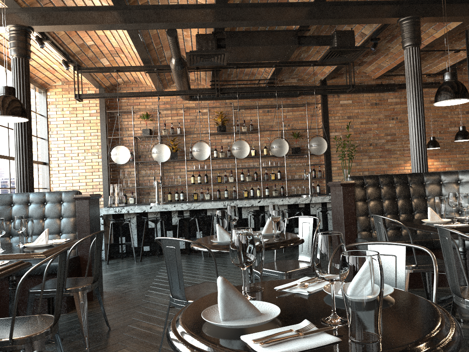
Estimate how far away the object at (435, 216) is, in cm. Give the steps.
Edges: (427, 207), (451, 221)
Physical size ~ 22.8 cm
Apparent size = sqrt((451 - 427)**2 + (221 - 207)**2) = 28 px
Focal length ~ 410 px
Distance = focal length * physical size / apparent size = 410 * 22.8 / 28 = 333.9 cm
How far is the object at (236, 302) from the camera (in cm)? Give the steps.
Edges: (216, 280), (279, 314)
Physical size ~ 21.0 cm
Apparent size = sqrt((279 - 216)**2 + (314 - 280)**2) = 72 px
Distance = focal length * physical size / apparent size = 410 * 21.0 / 72 = 119.6 cm
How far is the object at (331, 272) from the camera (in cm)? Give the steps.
Edges: (329, 231), (331, 325)
Physical size ~ 26.3 cm
Apparent size = sqrt((331 - 329)**2 + (325 - 231)**2) = 94 px
Distance = focal length * physical size / apparent size = 410 * 26.3 / 94 = 114.7 cm
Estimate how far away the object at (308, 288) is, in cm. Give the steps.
Edges: (274, 288), (328, 282)
Physical size ~ 20.3 cm
Apparent size = sqrt((328 - 274)**2 + (288 - 282)**2) = 54 px
Distance = focal length * physical size / apparent size = 410 * 20.3 / 54 = 154.1 cm
